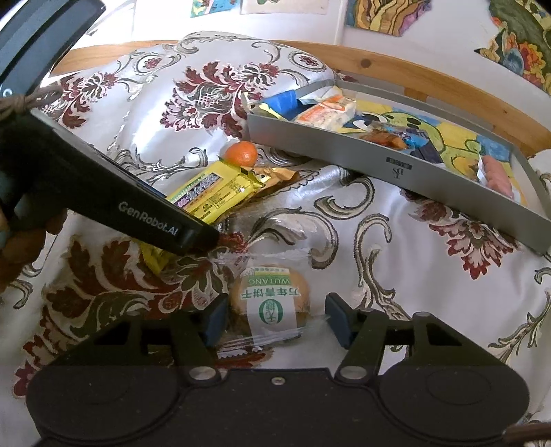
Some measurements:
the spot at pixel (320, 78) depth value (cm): 37.7
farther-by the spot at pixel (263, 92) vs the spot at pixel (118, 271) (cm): 15.7
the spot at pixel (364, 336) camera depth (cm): 7.5
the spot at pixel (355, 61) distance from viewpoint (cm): 40.5
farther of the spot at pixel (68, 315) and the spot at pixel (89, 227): spot at pixel (89, 227)
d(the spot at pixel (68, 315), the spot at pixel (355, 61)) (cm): 56.8
